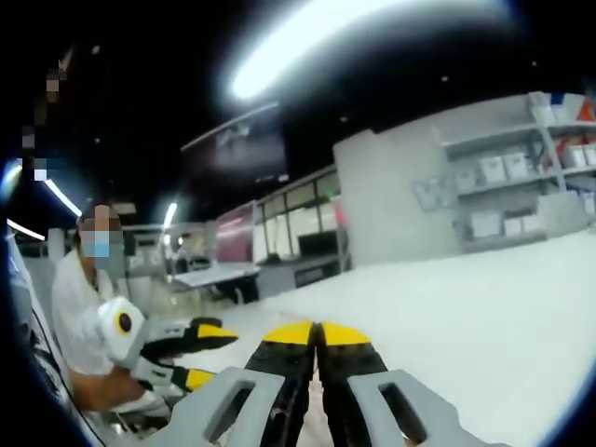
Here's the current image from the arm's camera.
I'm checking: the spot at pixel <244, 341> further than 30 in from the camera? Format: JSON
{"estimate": false}
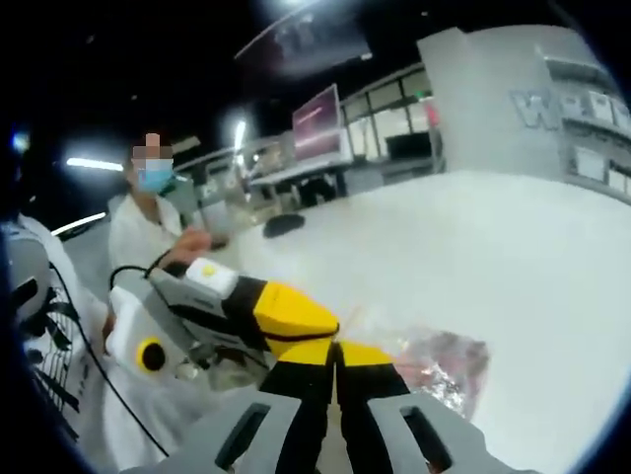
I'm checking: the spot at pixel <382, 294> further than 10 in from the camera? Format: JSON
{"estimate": false}
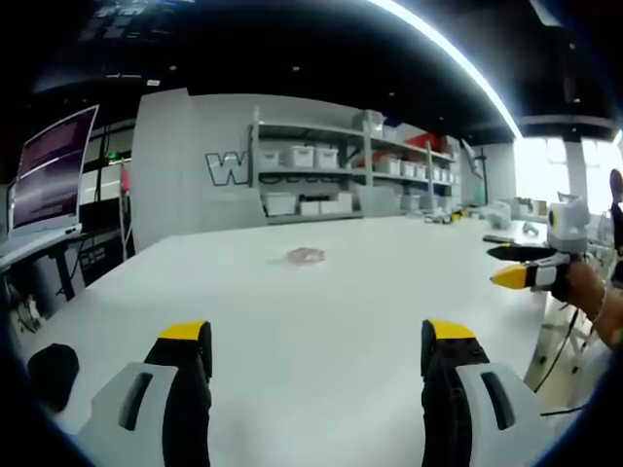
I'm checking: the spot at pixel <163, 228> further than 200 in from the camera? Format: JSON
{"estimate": false}
